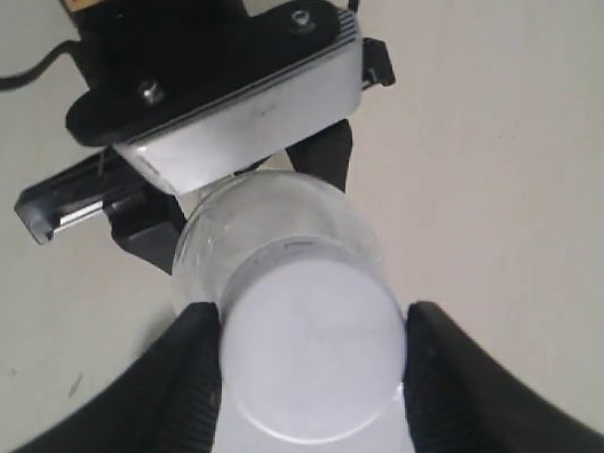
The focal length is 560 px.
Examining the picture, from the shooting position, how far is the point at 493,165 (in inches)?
15.59

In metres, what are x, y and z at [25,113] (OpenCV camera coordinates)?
(-0.148, -0.061, 0.304)

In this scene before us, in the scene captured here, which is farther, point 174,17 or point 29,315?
point 29,315

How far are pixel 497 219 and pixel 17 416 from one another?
0.316 m

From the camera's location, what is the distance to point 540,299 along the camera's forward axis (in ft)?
1.341

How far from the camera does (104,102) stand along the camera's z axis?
0.143m

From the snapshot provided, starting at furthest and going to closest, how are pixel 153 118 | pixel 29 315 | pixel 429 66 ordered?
pixel 429 66 > pixel 29 315 > pixel 153 118

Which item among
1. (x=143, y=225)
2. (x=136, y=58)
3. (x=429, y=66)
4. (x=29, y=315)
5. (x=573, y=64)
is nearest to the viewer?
(x=136, y=58)

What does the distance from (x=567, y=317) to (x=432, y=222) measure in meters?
0.130

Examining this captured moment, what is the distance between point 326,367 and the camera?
0.091m

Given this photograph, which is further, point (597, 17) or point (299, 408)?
point (597, 17)

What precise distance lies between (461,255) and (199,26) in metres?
0.268

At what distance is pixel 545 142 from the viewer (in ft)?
1.343

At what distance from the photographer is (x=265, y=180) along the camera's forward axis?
0.174 m

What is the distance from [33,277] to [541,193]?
13.22 inches

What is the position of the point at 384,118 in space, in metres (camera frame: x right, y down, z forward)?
(0.055, -0.072, 0.370)

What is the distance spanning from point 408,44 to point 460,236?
13.6 cm

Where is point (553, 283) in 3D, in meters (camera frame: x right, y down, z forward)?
(0.181, 0.040, 0.412)

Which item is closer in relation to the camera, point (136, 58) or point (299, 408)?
point (299, 408)

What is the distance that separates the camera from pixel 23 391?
30.5cm

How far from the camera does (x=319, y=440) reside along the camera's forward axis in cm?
10.6

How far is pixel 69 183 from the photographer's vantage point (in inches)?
8.59

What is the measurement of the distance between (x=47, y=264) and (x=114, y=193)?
0.113 m
